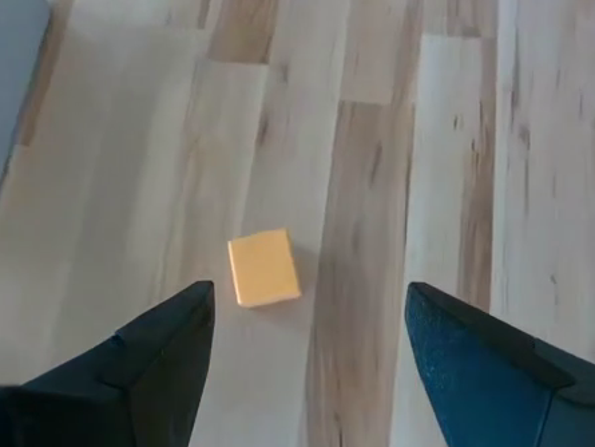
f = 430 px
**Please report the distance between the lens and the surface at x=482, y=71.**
The surface at x=482, y=71 sits about 9.8 inches away.

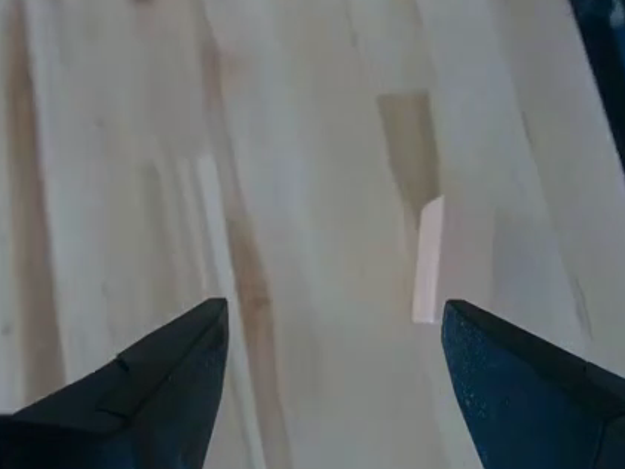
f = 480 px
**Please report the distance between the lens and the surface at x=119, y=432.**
The surface at x=119, y=432 sits about 2.2 inches away.

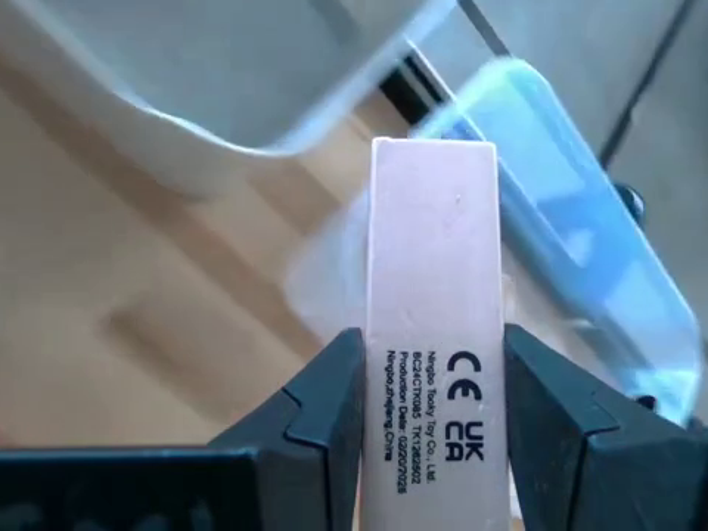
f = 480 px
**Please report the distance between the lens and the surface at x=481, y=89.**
The surface at x=481, y=89 sits about 8.4 inches away.

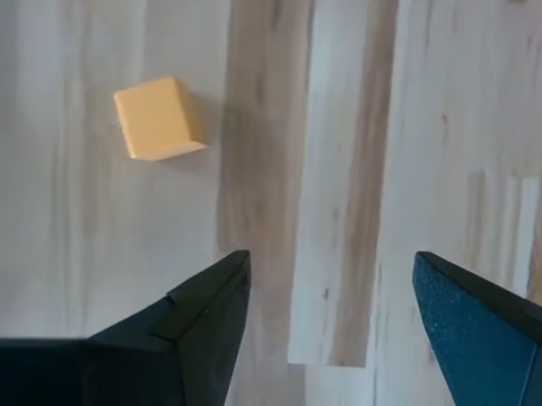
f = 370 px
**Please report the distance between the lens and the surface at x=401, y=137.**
The surface at x=401, y=137 sits about 7.4 inches away.

